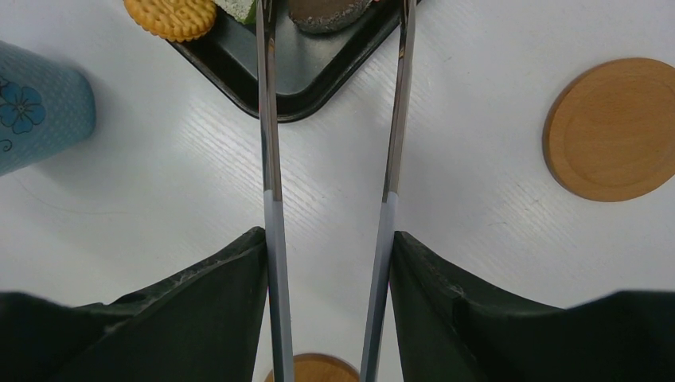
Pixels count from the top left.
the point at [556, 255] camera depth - 24.3 cm
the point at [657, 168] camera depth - 21.8 cm
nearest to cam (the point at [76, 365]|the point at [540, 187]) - the point at [76, 365]
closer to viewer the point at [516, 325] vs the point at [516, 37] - the point at [516, 325]
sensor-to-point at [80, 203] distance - 25.5 cm
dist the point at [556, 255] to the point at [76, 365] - 27.8 cm
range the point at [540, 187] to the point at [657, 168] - 7.0 cm
